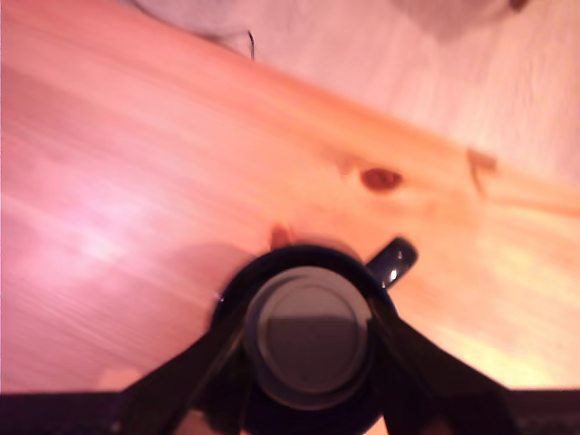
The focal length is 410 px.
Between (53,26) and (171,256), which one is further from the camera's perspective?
(53,26)

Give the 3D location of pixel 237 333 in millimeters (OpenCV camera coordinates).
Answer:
(-14, 28, 103)

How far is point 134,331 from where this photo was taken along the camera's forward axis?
25.5cm

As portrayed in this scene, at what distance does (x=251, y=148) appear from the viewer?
29.4 cm

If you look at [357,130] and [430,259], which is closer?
[430,259]

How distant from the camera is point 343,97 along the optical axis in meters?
0.310

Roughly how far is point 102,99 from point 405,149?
0.733 feet

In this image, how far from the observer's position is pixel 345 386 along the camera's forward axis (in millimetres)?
106

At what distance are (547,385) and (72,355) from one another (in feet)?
0.973

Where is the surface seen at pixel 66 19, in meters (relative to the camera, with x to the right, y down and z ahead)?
(-0.175, -0.156, 0.317)

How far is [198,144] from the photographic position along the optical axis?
29.3 cm

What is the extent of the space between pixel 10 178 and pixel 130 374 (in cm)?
15.6

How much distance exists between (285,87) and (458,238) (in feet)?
0.547

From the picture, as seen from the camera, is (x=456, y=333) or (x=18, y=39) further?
(x=18, y=39)

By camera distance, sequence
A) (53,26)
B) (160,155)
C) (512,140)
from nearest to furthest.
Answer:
1. (160,155)
2. (53,26)
3. (512,140)

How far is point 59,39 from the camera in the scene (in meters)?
0.312

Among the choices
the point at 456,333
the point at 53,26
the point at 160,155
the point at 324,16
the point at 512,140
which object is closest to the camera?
the point at 456,333

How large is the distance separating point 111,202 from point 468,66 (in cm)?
122.7

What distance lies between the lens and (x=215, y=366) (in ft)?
0.284

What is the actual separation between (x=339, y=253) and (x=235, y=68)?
0.645ft

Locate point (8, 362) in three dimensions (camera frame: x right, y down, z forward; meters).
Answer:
(-0.171, 0.085, 0.246)

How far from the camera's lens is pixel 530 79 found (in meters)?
1.217

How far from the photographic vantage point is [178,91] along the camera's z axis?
304mm
